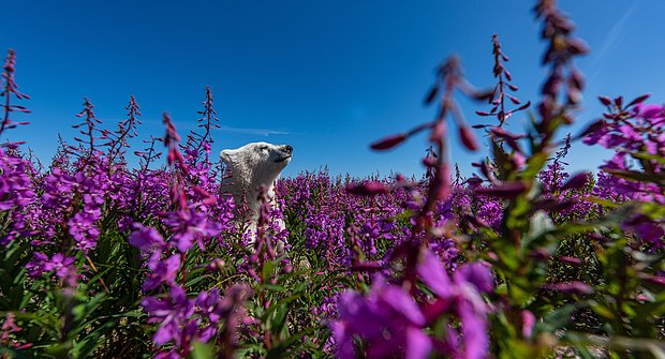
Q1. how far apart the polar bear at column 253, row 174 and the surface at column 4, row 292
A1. It's about 1634 mm.

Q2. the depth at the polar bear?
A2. 2414 mm.

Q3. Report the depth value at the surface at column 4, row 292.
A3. I'd say 832 mm.

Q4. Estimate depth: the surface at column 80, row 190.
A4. Estimated at 837 mm.

